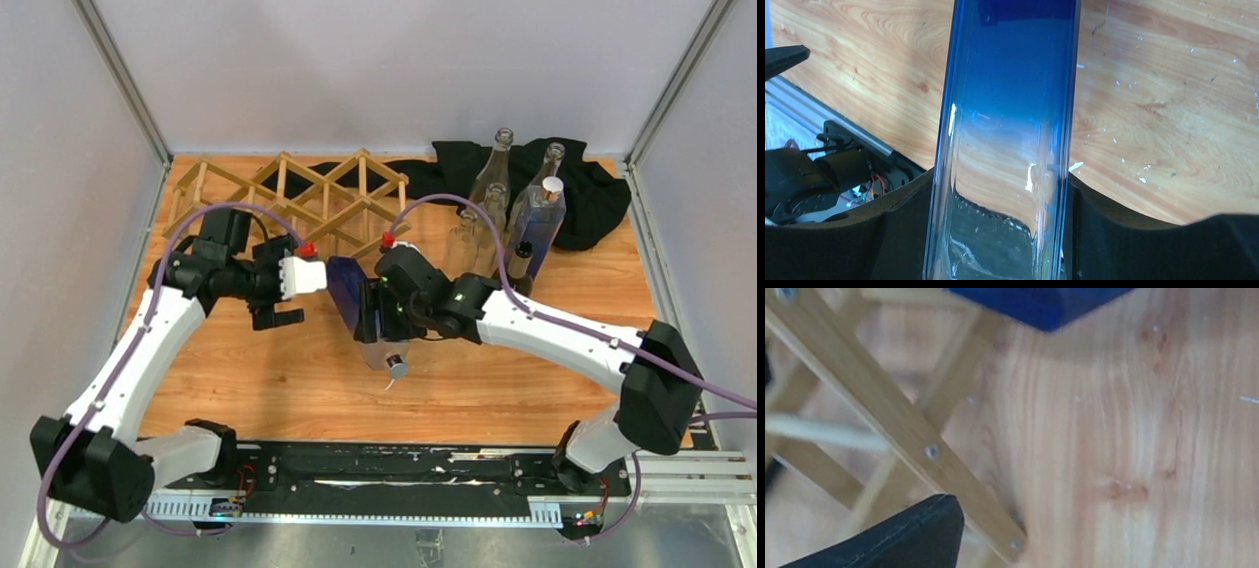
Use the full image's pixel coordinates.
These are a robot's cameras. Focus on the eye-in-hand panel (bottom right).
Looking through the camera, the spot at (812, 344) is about 24.2 cm away.
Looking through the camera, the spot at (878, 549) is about 11.2 cm away.
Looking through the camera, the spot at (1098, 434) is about 34.6 cm away.
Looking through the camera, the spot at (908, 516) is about 13.4 cm away.
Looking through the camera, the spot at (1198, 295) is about 29.7 cm away.
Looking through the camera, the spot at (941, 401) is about 31.5 cm away.
